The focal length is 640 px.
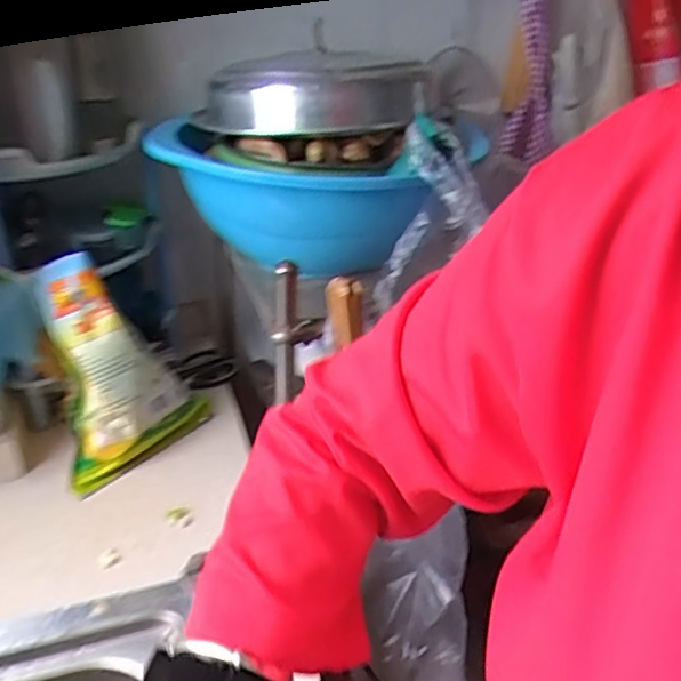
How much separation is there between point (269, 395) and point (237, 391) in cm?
10.2

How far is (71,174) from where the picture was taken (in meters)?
0.742

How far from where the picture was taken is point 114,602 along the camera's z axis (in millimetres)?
572

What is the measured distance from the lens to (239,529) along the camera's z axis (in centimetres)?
32.2

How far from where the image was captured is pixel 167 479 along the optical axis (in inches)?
28.11

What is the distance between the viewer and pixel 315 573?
0.318 meters

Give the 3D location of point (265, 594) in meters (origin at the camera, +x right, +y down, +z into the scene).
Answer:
(-0.036, 0.123, 0.309)

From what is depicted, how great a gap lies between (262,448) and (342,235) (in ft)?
1.111

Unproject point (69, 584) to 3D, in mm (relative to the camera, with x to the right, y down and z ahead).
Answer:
(-249, 224, 586)

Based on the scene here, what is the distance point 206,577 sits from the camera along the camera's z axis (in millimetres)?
320

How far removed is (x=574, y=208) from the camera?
23.0 cm

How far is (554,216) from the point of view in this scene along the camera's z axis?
0.237m

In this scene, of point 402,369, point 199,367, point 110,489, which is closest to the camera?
point 402,369

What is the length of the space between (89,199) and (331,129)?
1.169ft

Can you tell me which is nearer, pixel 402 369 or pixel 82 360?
pixel 402 369

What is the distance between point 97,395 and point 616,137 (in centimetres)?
61.8

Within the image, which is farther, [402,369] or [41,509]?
[41,509]

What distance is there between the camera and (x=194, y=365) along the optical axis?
2.924 feet

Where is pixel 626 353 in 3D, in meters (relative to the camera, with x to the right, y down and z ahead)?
(0.094, 0.004, 0.209)

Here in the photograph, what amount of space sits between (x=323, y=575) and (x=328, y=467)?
53mm

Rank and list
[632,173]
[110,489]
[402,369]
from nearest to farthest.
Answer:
[632,173] < [402,369] < [110,489]

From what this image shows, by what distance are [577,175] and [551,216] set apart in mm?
18

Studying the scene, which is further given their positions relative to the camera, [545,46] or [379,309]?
[545,46]
